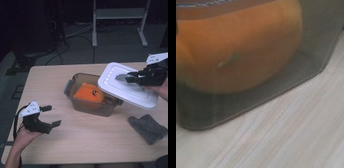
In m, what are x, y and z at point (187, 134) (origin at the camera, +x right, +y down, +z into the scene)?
(-0.064, 0.044, 0.252)

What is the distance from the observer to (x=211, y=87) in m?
0.226

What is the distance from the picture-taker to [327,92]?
315 mm

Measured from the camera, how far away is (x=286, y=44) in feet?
0.831

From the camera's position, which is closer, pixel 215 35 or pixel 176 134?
pixel 215 35

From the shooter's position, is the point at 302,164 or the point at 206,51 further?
the point at 302,164

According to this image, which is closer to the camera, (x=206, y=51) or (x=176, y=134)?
(x=206, y=51)

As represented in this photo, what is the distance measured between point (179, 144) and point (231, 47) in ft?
0.317

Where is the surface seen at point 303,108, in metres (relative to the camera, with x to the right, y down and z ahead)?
(0.043, 0.025, 0.292)

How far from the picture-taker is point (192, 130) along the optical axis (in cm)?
25.4

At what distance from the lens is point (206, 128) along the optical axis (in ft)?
0.839

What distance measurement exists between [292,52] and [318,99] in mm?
65

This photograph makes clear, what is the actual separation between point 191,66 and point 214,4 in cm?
5.4

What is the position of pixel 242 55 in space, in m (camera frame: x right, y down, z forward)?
(-0.014, -0.022, 0.224)

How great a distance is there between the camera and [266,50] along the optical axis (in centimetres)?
23.9

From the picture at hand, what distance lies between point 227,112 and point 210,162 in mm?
48

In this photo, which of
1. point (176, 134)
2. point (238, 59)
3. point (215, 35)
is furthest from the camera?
point (176, 134)

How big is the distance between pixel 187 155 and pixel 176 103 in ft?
0.144

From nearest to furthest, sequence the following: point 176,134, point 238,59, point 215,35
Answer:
point 215,35 → point 238,59 → point 176,134

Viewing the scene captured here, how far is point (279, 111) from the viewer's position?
0.285m

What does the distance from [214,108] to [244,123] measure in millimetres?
39

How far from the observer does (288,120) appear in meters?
0.277

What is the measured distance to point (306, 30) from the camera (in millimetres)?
259
